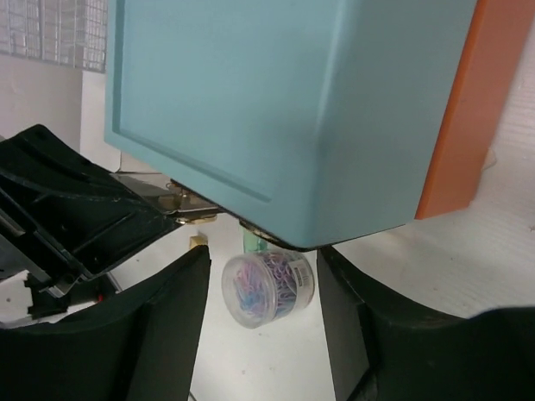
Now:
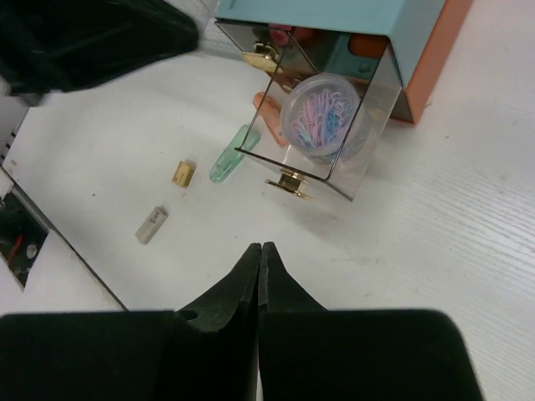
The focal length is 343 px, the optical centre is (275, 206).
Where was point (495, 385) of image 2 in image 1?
out of view
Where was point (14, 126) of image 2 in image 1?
hidden
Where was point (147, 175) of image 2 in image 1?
[171, 245]
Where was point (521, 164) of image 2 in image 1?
out of view
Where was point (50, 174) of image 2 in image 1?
hidden
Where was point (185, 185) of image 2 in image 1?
hidden
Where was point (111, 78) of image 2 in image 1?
moved
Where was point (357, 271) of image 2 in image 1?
out of view
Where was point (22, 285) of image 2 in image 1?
hidden
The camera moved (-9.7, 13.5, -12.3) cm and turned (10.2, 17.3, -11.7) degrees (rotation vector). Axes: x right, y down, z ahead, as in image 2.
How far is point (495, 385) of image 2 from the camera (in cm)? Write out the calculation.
In image 1: out of view, so can't triangulate
Depth by eye ≈ 27.0 cm
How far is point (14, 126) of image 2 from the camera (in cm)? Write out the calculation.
In image 1: hidden, so can't triangulate
Depth by eye ≈ 82.0 cm
